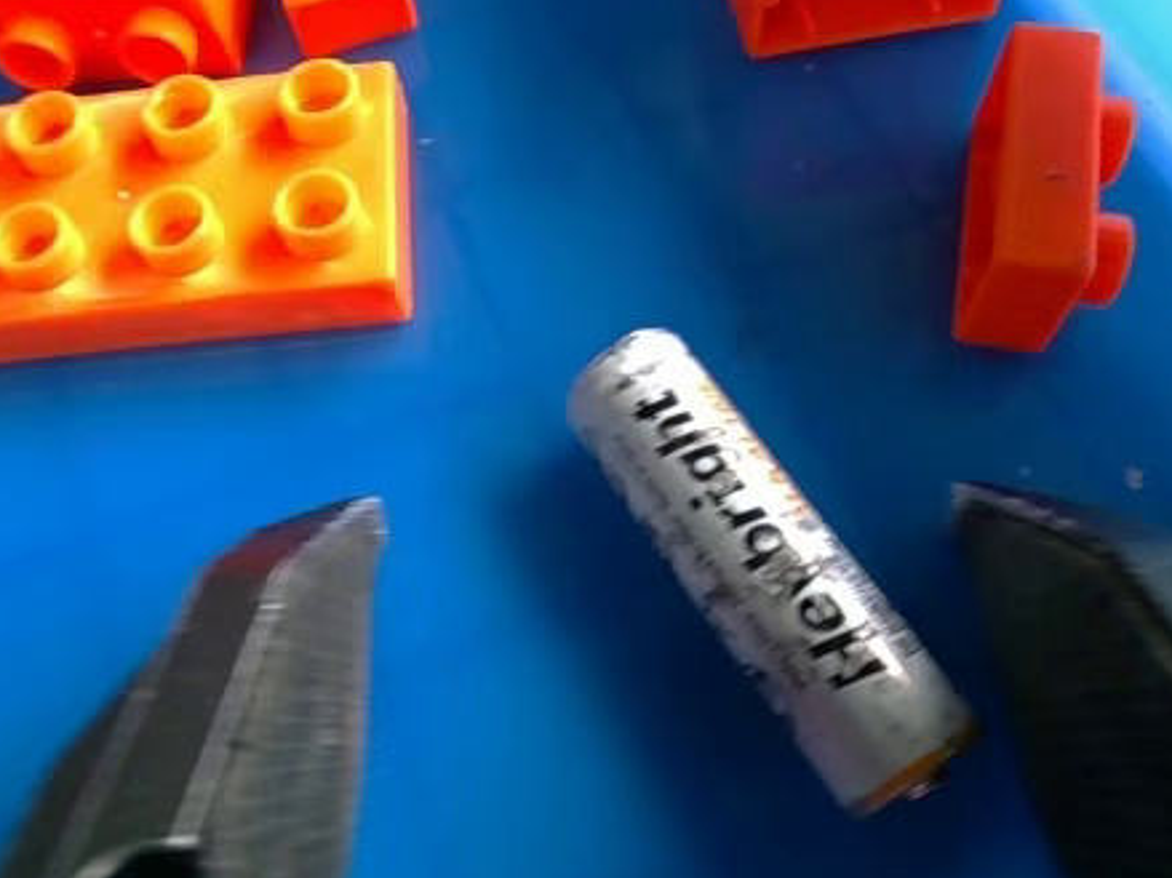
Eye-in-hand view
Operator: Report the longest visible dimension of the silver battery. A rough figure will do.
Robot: 5 cm
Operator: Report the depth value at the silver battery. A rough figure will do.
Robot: 9 cm
